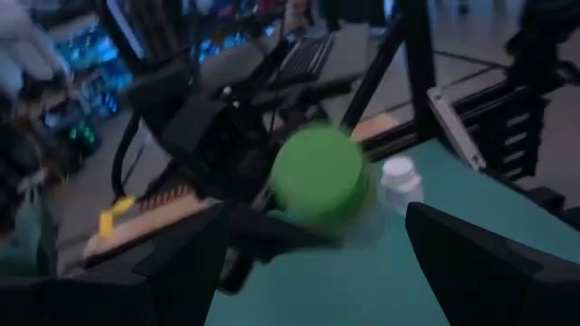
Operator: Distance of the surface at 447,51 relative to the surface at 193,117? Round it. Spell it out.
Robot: three hundred forty-eight centimetres
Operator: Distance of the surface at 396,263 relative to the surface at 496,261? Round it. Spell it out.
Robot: thirty-three centimetres
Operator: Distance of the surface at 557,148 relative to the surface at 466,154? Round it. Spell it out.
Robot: one hundred sixty-one centimetres
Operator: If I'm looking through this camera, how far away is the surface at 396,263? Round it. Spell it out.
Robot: thirty-seven centimetres
